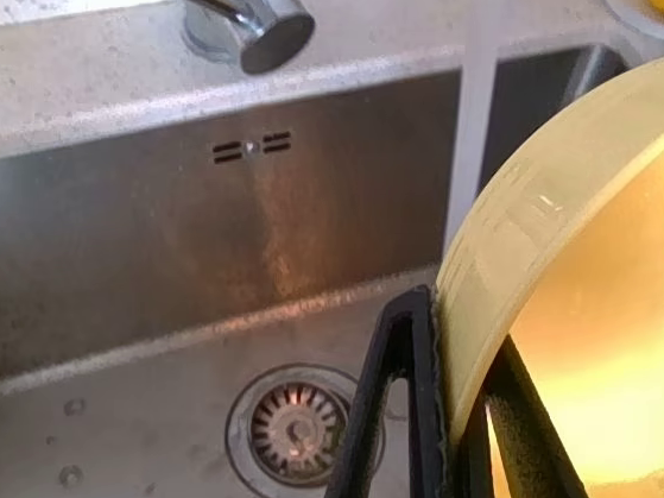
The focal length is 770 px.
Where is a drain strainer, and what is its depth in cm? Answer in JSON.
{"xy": [286, 424], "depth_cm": 55.0}
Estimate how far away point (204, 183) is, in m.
0.465
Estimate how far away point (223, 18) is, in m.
0.362
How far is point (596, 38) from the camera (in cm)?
48.9
